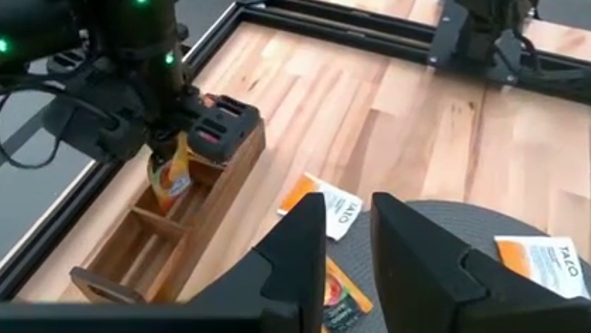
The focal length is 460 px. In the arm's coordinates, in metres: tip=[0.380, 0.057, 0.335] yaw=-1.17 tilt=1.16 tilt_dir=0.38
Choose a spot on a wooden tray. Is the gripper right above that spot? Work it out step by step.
Wooden tray: at (137, 271)
Going straight down, the gripper lands: below the picture
Offset right in the picture ≈ -0.170 m
Offset up in the picture ≈ 0.167 m
Picture right, in the arm's axes = (cos(yaw), sin(yaw)) = (cos(-1.17), sin(-1.17)) = (0.390, -0.921)
Picture up, in the arm's axes = (-sin(yaw), cos(yaw)) = (0.921, 0.390)
Move = offset right · picture right + offset up · picture up = -0.170 · (0.390, -0.921) + 0.167 · (0.921, 0.390) = (0.088, 0.222) m
Target = tip + move = (0.380, 0.057) + (0.088, 0.222) = (0.468, 0.279) m
Distance to move = √(0.088² + 0.222²) = 0.239 m
Lined up (within 0.02 m)? 0.239 ≥ 0.02, so no
